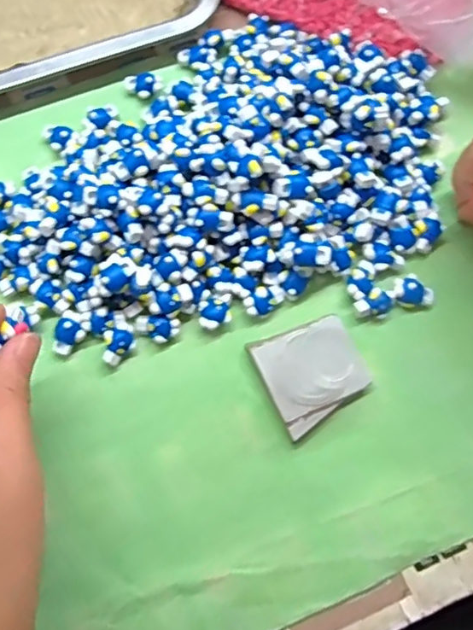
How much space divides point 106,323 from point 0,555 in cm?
12.6

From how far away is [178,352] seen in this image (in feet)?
0.956

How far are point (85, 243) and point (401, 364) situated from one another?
0.176 meters

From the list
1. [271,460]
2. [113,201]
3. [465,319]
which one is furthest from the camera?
[465,319]

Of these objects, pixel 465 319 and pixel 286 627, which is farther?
pixel 465 319

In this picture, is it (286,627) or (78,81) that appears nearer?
(286,627)

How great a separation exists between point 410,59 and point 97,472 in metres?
0.293

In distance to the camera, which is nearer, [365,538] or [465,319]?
[365,538]

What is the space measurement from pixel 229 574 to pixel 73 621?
2.91 inches

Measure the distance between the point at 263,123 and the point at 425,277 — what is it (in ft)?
0.406

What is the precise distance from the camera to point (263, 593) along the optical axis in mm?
280

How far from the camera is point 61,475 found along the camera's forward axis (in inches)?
10.71

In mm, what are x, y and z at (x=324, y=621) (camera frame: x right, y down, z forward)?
(36, 136, 284)

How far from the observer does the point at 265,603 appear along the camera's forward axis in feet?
0.917

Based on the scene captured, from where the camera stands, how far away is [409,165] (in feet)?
1.056

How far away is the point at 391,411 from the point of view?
304 millimetres

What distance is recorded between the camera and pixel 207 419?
0.946ft

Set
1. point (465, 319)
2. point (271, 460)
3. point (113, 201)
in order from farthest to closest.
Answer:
1. point (465, 319)
2. point (271, 460)
3. point (113, 201)

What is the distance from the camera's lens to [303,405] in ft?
0.947

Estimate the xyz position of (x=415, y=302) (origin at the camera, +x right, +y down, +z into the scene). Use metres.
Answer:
(0.092, -0.009, 0.312)

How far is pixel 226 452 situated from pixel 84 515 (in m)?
0.074

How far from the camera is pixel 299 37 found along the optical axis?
328 millimetres

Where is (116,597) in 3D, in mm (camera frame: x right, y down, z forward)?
(-58, 128, 270)
